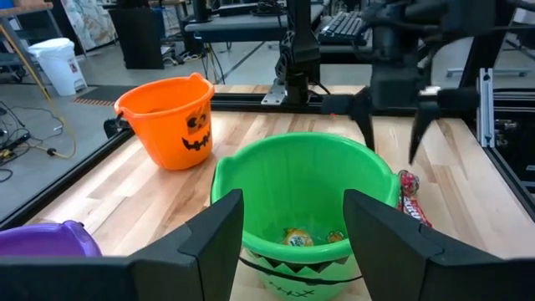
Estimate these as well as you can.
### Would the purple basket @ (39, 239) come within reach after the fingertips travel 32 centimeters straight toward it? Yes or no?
yes

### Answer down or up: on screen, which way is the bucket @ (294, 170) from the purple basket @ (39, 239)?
up

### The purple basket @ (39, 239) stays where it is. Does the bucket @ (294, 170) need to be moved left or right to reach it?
left

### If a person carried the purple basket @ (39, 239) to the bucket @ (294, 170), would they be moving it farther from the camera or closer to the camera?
farther

